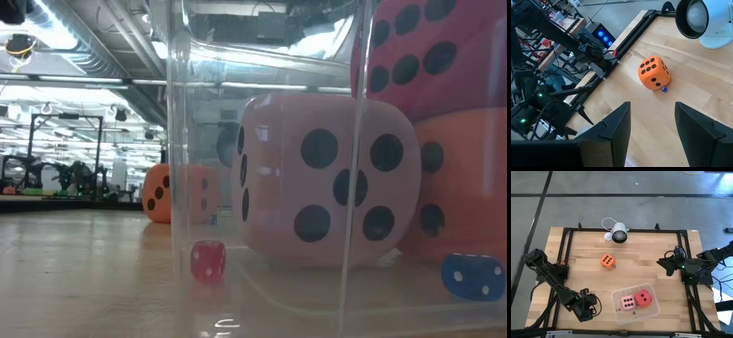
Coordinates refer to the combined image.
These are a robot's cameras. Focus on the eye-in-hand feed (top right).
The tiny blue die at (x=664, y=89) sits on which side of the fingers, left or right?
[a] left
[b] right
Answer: [b]
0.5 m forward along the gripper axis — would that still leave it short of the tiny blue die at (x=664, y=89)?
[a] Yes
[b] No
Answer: [b]
